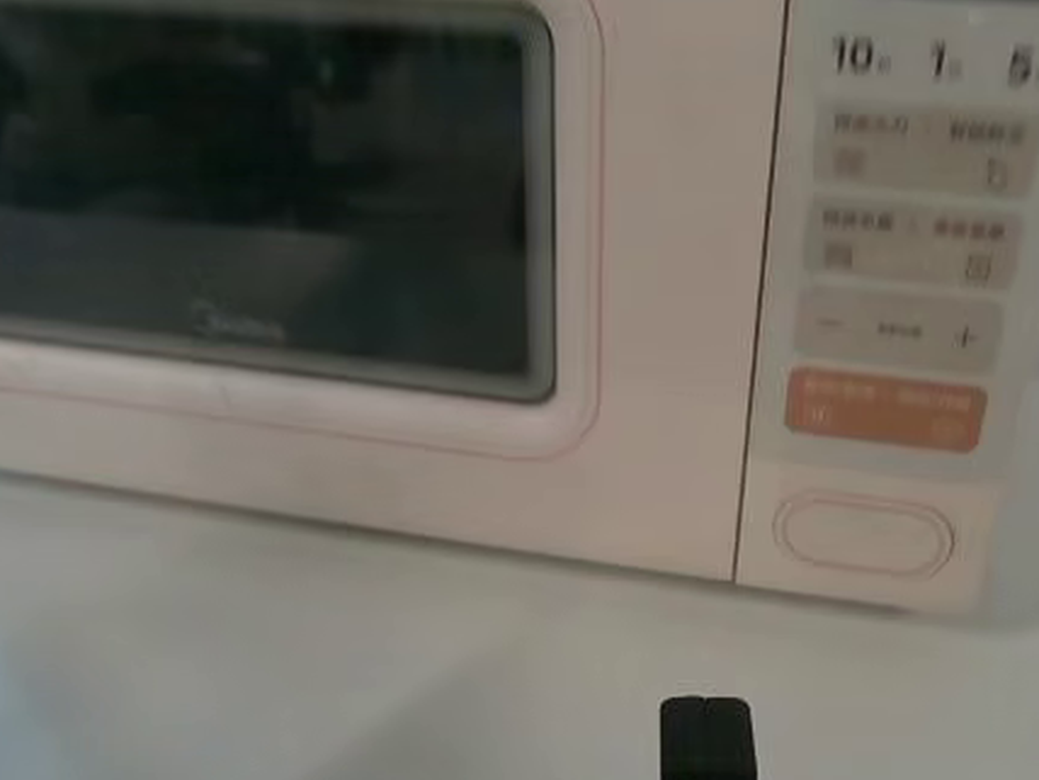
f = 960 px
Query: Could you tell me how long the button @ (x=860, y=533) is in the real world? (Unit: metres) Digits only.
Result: 0.057
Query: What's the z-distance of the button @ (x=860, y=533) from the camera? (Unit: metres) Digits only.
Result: 0.309
